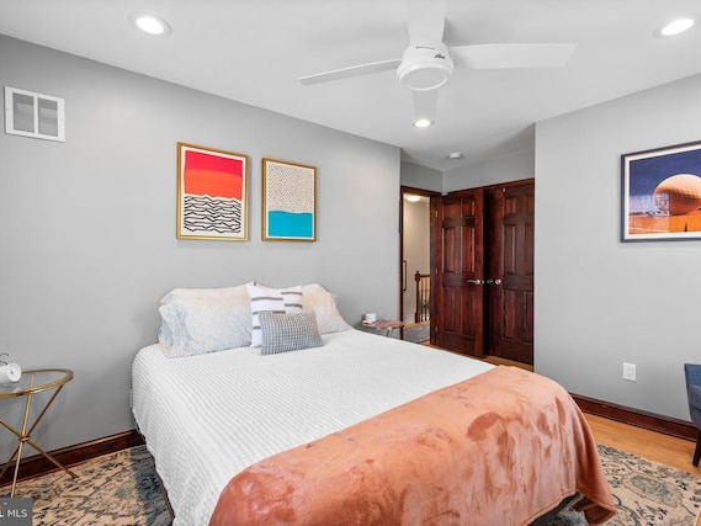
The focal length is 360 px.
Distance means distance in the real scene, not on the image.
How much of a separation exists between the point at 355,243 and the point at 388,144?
1.23 m

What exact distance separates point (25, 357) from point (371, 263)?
2.88 metres

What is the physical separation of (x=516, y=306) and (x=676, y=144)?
2.36m

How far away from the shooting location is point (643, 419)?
9.28 feet

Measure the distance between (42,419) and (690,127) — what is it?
4773 mm

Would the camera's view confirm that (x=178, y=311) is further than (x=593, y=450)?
Yes

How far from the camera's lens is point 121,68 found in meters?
2.40

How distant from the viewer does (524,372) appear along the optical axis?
1.88 m

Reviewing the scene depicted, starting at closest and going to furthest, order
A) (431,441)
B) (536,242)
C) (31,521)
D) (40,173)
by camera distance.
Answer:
1. (431,441)
2. (31,521)
3. (40,173)
4. (536,242)

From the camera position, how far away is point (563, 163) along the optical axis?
3.27m

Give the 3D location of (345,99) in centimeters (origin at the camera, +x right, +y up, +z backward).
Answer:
(-4, 132, -289)

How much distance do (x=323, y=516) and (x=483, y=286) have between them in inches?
171

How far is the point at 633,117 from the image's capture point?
9.47 ft

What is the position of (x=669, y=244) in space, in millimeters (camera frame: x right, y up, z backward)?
(2378, 137, -2737)

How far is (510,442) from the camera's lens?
1.38 metres

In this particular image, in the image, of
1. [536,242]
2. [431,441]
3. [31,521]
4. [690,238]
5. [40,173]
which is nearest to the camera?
[431,441]

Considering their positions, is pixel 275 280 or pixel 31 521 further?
pixel 275 280

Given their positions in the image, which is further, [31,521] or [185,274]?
[185,274]

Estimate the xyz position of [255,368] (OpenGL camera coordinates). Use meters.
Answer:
(-0.53, -0.59, -1.98)

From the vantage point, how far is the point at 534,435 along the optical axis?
1.49 m

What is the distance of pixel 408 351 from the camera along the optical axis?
2.33 m

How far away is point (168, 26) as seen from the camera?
77.7 inches

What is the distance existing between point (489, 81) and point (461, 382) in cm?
214
